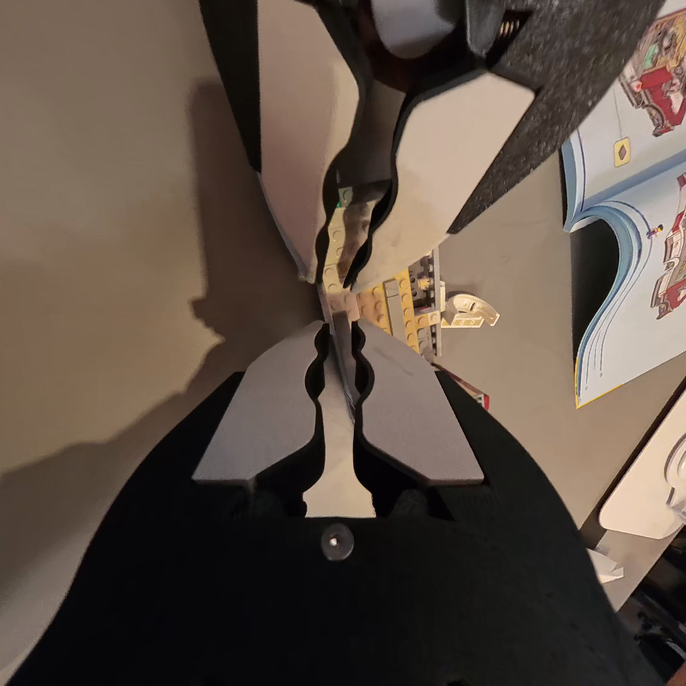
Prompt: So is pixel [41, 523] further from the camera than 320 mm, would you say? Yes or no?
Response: no

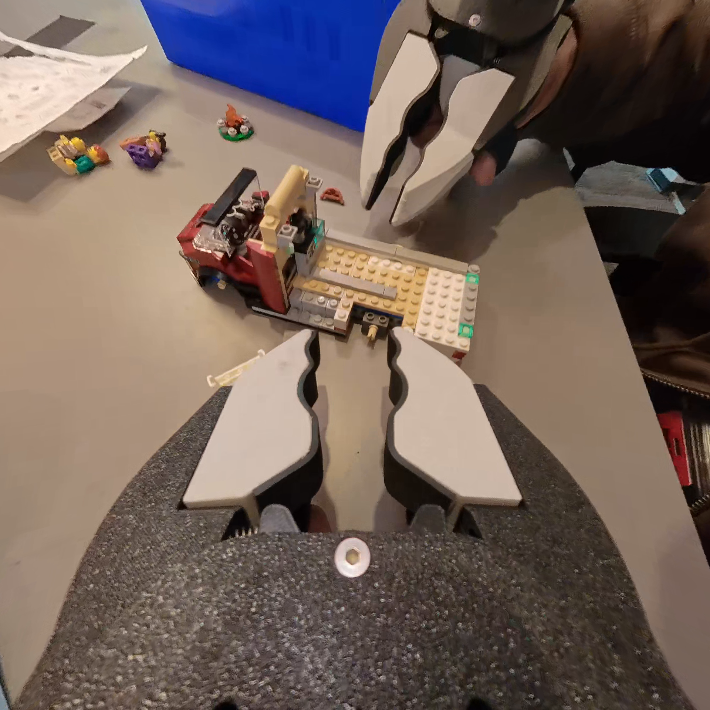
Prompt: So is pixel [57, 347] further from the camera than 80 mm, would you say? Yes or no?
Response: yes

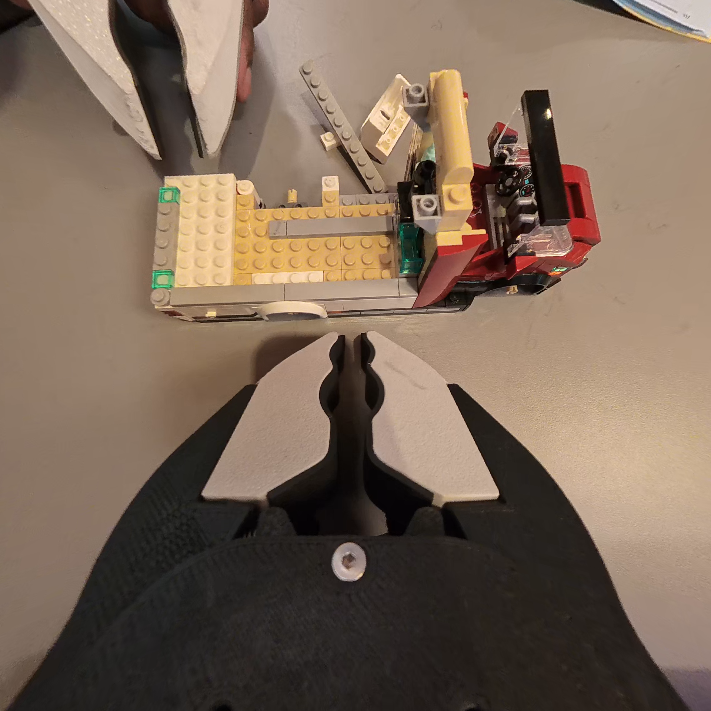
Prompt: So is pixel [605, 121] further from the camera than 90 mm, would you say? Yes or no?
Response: yes

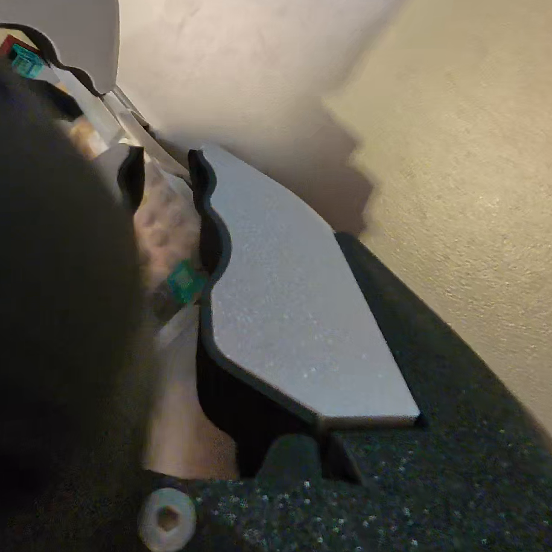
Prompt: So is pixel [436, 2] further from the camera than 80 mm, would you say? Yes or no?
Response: yes

